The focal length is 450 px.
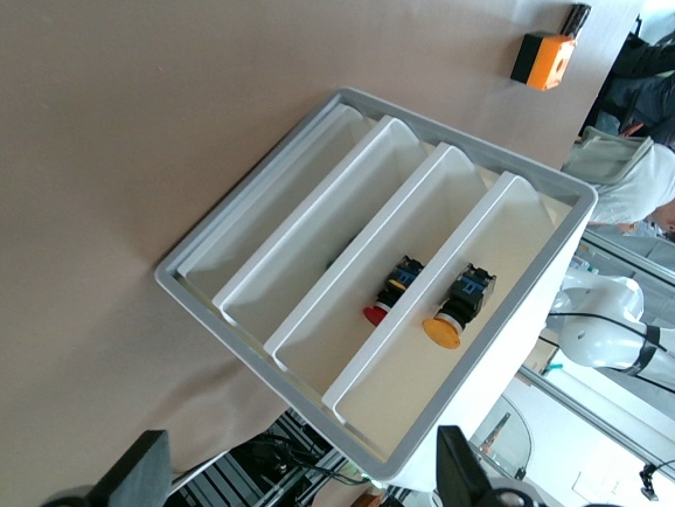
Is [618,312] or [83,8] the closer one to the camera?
[83,8]

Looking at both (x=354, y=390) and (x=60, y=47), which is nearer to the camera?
(x=60, y=47)

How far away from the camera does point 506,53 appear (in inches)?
29.78

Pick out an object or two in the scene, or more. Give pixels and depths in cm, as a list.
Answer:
- orange button (457,311): 42.1 cm

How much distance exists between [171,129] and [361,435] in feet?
0.95

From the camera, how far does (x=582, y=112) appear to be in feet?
4.30

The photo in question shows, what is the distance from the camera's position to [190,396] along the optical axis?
59.3 cm

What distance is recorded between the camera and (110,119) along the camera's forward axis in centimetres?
33.5

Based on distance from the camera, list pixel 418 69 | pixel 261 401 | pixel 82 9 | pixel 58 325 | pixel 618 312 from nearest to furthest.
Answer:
pixel 82 9 < pixel 58 325 < pixel 418 69 < pixel 261 401 < pixel 618 312

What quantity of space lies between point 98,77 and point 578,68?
110.3 cm

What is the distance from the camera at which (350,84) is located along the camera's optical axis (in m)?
0.51

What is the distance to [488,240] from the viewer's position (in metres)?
0.42

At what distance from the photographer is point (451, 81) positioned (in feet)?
2.20

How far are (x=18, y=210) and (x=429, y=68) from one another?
1.662 feet

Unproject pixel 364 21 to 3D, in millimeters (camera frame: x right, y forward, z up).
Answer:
(29, 478, 242)

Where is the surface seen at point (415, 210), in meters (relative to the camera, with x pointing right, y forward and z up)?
(0.073, 0.426, 0.040)

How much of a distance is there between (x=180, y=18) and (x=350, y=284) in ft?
0.82

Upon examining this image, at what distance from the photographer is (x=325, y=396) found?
0.34 m
